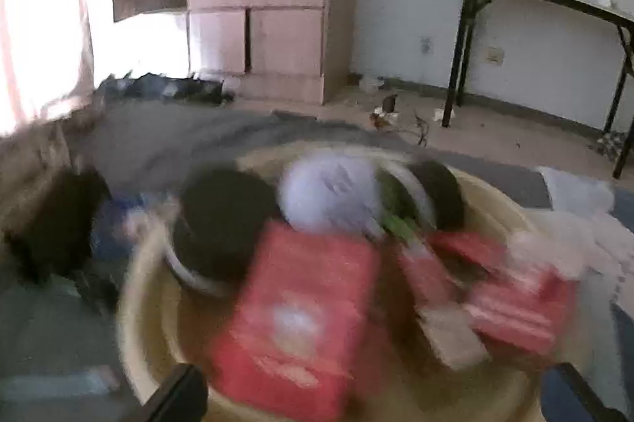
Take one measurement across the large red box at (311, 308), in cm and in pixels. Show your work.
Real span ≈ 8.8 cm
Opposite edges: (279, 414), (335, 234)
Apparent span = √((335 − 279)² + (414 − 234)²) = 189 px
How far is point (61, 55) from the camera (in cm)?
124.0
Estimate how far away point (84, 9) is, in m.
1.222
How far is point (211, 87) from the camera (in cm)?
153.7
